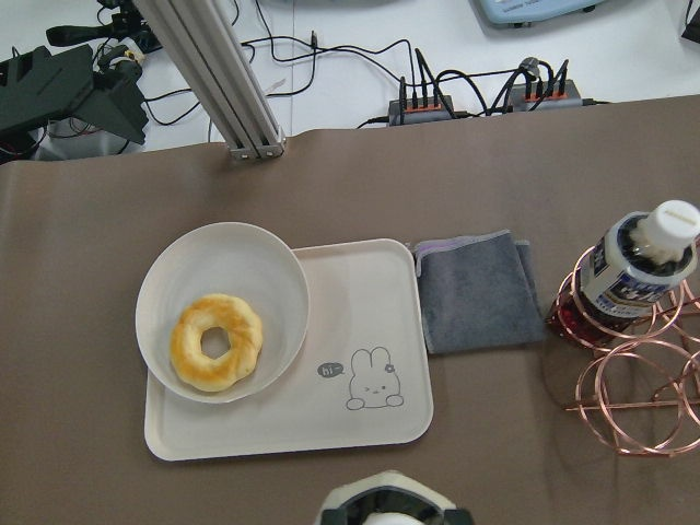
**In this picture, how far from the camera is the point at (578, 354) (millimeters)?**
514 millimeters

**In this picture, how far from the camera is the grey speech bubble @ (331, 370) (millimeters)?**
541 millimeters

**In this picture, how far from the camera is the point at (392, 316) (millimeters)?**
552 millimeters

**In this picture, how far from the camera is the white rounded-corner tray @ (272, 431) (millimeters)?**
529 millimeters

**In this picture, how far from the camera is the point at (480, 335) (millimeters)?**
522 millimeters

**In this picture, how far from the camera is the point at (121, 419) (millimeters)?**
558 millimeters

